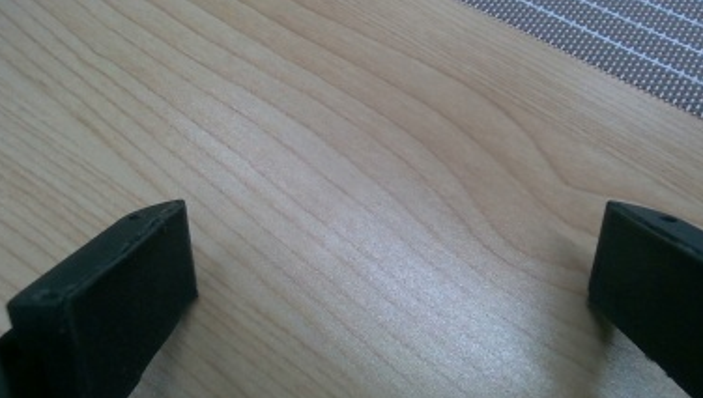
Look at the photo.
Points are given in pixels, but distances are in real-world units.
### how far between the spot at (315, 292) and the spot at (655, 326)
2.6 in.

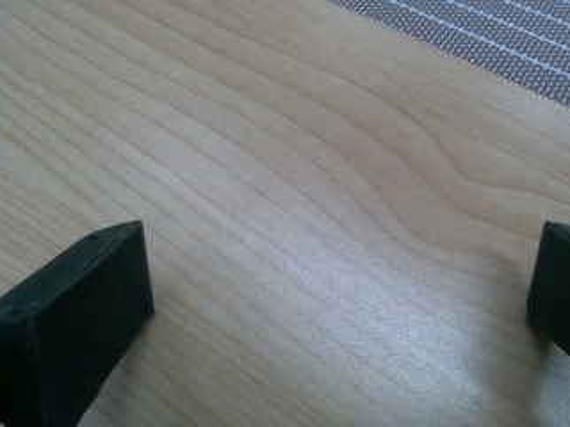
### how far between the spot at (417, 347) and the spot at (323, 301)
1.0 in.

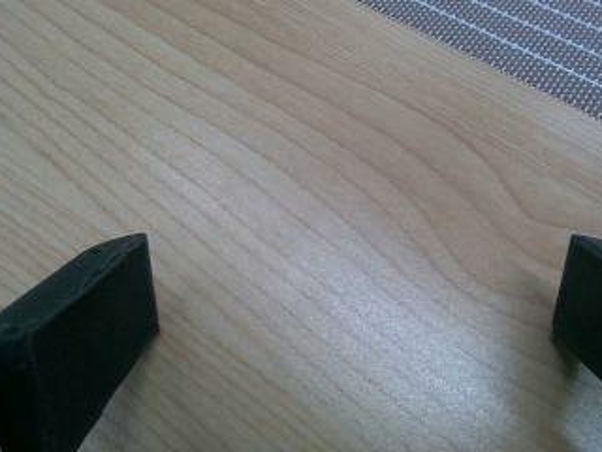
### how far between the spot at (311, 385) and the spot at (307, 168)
2.3 in.

